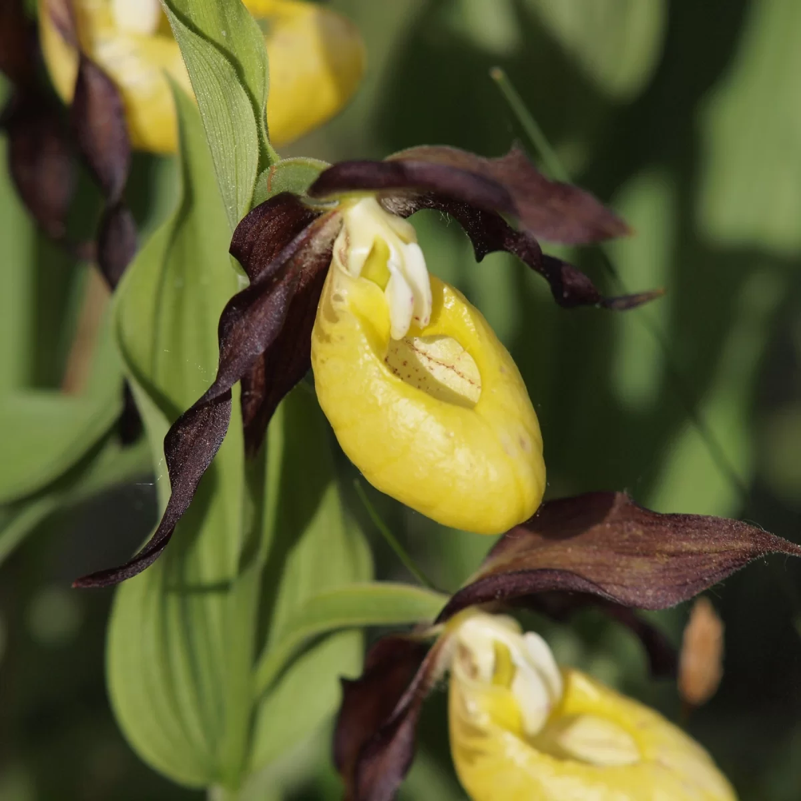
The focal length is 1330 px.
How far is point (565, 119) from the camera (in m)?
0.197
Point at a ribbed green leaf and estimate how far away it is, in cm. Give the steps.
Pixel: (302, 573)
Endpoints: (296, 743), (308, 391)
Size in the image = sqrt((308 - 296)^2 + (743 - 391)^2) = 352 px
Physical size ≈ 4.4 cm
Depth = focal length * physical size / size in the image = 1330 * 4.4 / 352 = 16.6 cm
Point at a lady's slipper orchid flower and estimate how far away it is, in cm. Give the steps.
Pixel: (390, 336)
Endpoints: (81, 584), (574, 187)
Size in the image = sqrt((574 - 81)^2 + (584 - 187)^2) = 633 px
Physical size ≈ 6.1 cm
Depth = focal length * physical size / size in the image = 1330 * 6.1 / 633 = 12.8 cm
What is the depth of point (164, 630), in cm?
16.1
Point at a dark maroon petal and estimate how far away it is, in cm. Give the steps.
Pixel: (233, 361)
Endpoints: (105, 585), (330, 213)
Size in the image = sqrt((330 - 105)^2 + (585 - 213)^2) = 435 px
Physical size ≈ 4.1 cm
Depth = focal length * physical size / size in the image = 1330 * 4.1 / 435 = 12.5 cm
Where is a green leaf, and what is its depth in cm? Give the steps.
Pixel: (223, 524)
Endpoints: (189, 101), (232, 788)
Size in the image = sqrt((232 - 189)^2 + (788 - 101)^2) = 688 px
Physical size ≈ 8.2 cm
Depth = focal length * physical size / size in the image = 1330 * 8.2 / 688 = 15.9 cm
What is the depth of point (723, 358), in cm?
21.2
